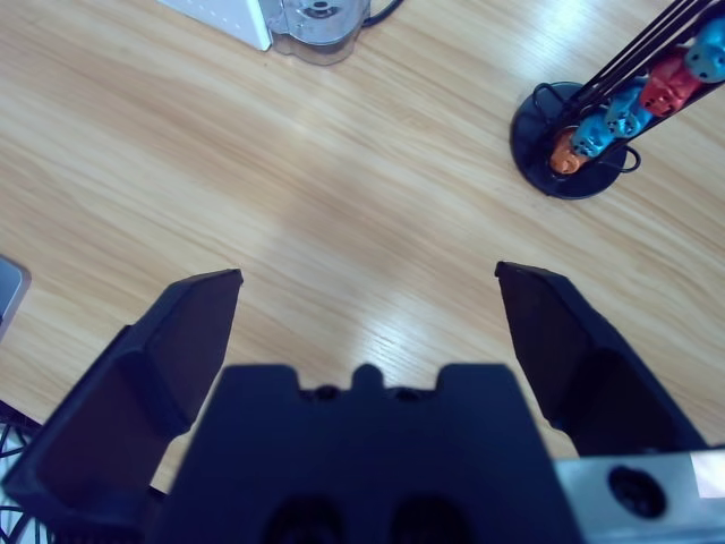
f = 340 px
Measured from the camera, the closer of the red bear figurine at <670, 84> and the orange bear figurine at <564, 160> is the red bear figurine.
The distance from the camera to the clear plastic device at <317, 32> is 271 mm.
